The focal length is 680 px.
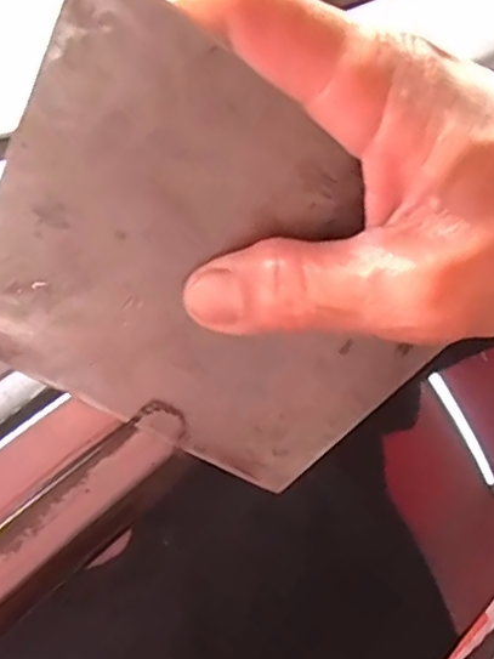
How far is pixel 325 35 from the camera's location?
0.14m

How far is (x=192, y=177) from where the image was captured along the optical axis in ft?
0.54

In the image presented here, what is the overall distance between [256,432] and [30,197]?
0.10 meters

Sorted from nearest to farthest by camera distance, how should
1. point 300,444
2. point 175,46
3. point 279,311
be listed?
1. point 175,46
2. point 279,311
3. point 300,444

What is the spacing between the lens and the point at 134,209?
0.17 meters

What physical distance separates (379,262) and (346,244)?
11mm

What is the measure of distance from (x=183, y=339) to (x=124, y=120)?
6.2 cm

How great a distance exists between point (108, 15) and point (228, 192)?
0.160 ft

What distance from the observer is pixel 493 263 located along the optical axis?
0.15 metres

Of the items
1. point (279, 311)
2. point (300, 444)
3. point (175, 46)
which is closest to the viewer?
point (175, 46)

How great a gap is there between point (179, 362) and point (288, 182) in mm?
58

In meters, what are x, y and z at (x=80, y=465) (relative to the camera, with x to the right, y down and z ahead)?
(-0.046, 0.038, 0.188)

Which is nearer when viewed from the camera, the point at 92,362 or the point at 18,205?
the point at 18,205

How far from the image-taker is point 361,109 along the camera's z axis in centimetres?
14.9

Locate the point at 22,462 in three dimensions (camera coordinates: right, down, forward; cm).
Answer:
(-6.1, 3.6, 18.2)

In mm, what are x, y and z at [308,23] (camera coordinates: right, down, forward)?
(13, -64, 142)

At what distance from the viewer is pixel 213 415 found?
20.1cm

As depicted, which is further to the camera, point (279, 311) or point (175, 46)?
point (279, 311)

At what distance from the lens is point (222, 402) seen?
0.657ft

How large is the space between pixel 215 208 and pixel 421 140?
2.01 inches

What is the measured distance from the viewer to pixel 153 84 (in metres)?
0.15

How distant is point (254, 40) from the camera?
0.14 m

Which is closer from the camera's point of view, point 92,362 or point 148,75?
point 148,75
